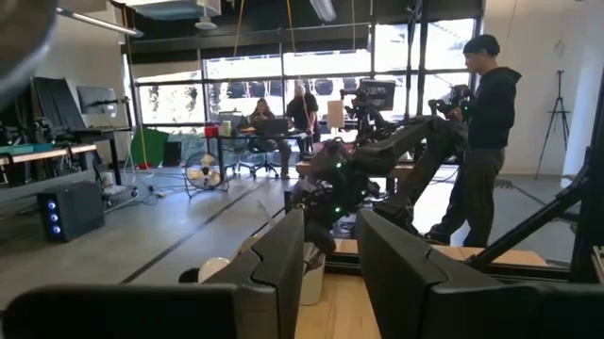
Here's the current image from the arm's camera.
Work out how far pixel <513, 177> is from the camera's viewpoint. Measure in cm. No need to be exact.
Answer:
about 459 cm
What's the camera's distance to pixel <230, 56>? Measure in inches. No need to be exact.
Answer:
about 195 in
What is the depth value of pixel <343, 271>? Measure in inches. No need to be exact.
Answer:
about 28 in
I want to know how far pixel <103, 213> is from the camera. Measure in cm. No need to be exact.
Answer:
about 335 cm
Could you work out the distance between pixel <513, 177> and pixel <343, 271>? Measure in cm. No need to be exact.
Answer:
about 496 cm
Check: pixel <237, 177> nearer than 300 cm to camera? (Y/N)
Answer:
N
